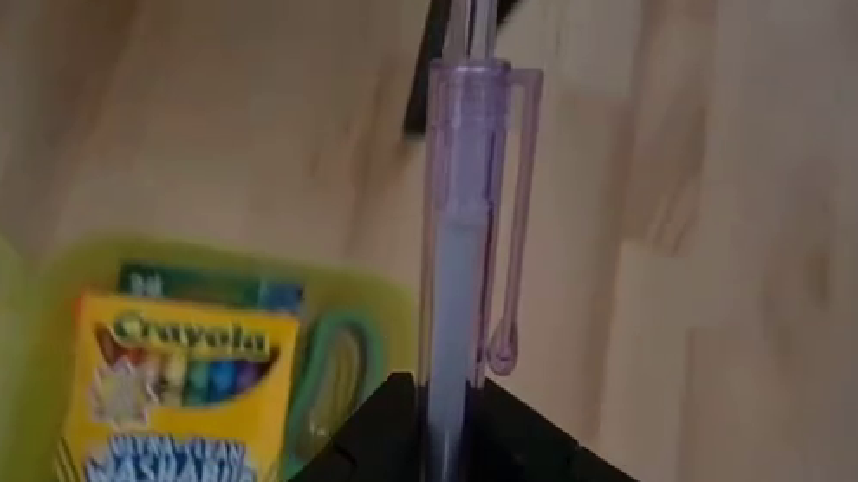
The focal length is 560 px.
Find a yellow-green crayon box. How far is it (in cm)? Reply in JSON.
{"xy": [181, 385], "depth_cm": 18.9}
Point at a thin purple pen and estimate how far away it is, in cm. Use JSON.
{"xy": [474, 78], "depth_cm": 7.6}
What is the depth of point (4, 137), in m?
0.222
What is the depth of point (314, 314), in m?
0.240
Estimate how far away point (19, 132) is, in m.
0.224
